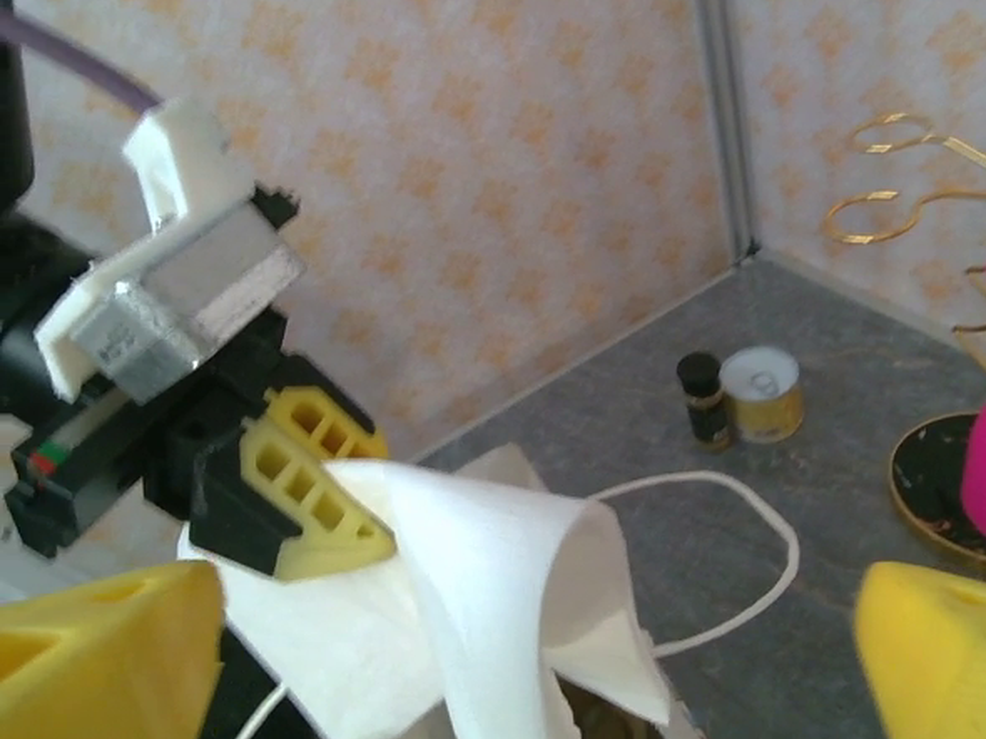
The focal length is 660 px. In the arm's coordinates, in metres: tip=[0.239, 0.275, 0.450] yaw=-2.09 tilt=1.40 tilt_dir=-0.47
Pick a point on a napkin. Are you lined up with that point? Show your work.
Napkin: at (483, 604)
Spot straight below the gripper: below the image
Error right in the image ~ -0.030 m
Error up in the image ~ 0.035 m
Image right, in the arm's axes = (cos(yaw), sin(yaw)) = (cos(-2.09), sin(-2.09)) = (-0.496, -0.868)
Image up, in the arm's axes = (-sin(yaw), cos(yaw)) = (0.868, -0.496)
Move = error right * image right + error up * image up = -0.030 * (-0.496, -0.868) + 0.035 * (0.868, -0.496) = (0.045, 0.009) m
Goal = tip + move = (0.239, 0.275) + (0.045, 0.009) = (0.284, 0.284) m
Length of the move = sqrt(0.045**2 + 0.009**2) = 0.046 m
Lined up (within 0.02 m)? 0.046 >= 0.02, so no
